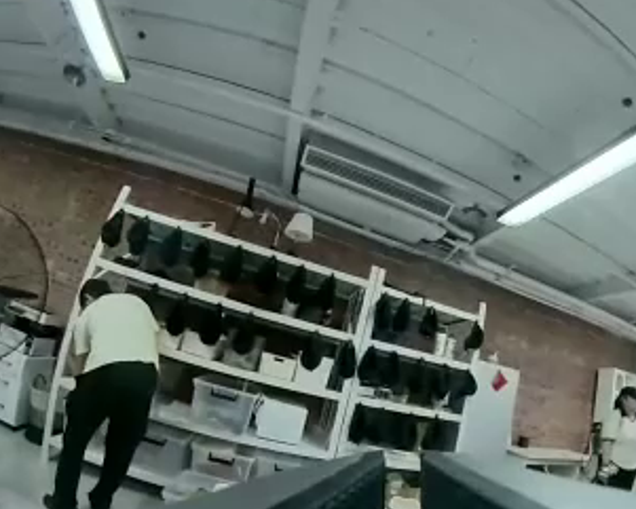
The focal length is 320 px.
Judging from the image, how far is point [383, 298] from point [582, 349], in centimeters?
approximately 380.9 centimeters

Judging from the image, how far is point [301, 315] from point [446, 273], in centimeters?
approximately 207.4 centimeters

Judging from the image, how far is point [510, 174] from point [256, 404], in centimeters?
approximately 290.4 centimeters

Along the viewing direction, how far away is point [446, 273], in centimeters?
approximately 376.2 centimeters

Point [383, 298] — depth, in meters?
approximately 2.652 meters

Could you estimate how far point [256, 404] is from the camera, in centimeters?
approximately 236.3 centimeters

